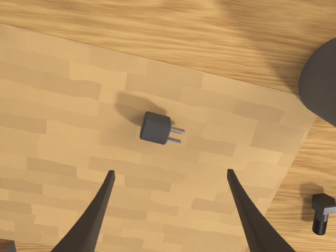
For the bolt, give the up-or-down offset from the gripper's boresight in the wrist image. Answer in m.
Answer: down 0.124
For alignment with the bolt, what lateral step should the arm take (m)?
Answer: right 0.189
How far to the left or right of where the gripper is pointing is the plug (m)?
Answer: left 0.012
